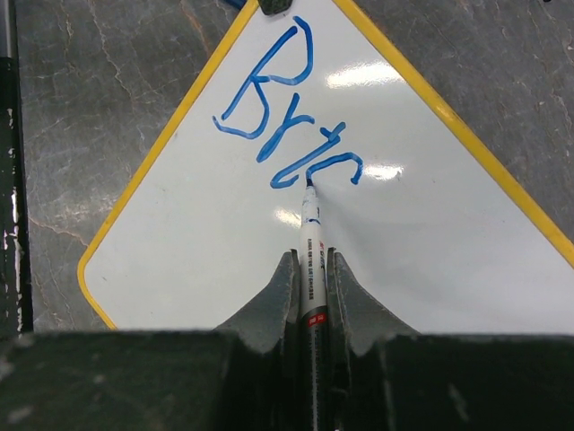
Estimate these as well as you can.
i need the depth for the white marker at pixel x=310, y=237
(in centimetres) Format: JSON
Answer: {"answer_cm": 15.2}
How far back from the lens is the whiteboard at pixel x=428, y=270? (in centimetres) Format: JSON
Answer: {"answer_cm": 17.8}
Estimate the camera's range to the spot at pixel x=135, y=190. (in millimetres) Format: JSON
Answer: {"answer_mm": 250}
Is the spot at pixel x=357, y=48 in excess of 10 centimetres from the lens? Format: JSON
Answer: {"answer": true}
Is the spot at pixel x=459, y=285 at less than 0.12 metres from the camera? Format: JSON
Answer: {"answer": false}
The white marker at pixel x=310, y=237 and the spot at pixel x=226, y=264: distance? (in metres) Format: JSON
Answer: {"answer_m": 0.095}
